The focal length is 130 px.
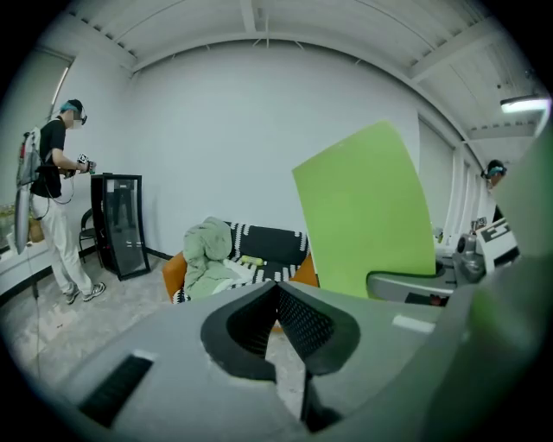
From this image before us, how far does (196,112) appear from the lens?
993mm

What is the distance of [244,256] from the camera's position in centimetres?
107.1

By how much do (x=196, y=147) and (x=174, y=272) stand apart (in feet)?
3.690

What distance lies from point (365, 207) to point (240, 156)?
117.2 cm

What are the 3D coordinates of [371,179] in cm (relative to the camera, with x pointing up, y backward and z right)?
(4.4, -12.7, 10.9)

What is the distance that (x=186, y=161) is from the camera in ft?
3.579

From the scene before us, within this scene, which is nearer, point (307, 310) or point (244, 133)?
point (307, 310)

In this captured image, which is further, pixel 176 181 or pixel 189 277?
pixel 176 181

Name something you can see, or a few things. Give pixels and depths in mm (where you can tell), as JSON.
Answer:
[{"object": "book", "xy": [367, 208], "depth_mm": 133}, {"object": "black cabinet", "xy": [122, 225]}, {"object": "person", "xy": [54, 199]}]

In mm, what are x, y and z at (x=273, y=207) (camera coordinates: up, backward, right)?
(96, -1165, -33)

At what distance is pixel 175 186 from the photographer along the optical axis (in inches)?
44.82

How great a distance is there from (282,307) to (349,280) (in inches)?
4.42

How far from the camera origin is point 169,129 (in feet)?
3.340

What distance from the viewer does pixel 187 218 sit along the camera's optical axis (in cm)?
120.4

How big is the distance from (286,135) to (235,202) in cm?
76.5

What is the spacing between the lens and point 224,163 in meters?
1.093

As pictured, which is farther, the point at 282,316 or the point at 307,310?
the point at 282,316

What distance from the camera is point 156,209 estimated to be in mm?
1196
